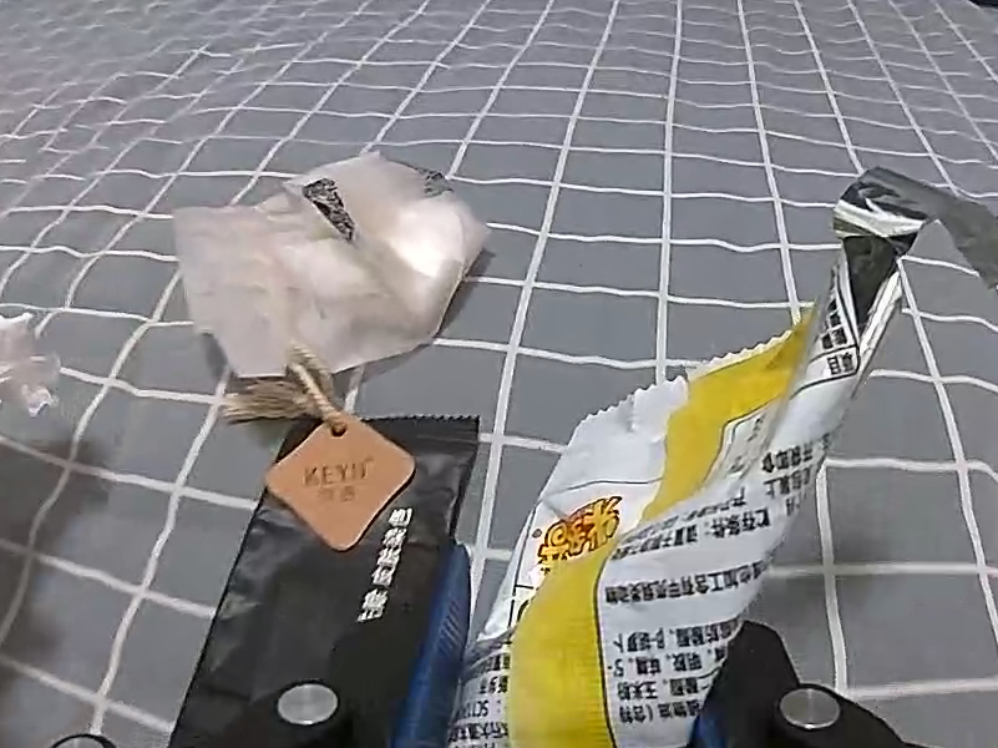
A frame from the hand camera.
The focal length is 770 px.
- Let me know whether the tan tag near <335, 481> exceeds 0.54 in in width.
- yes
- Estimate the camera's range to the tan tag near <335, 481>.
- 21.6 cm
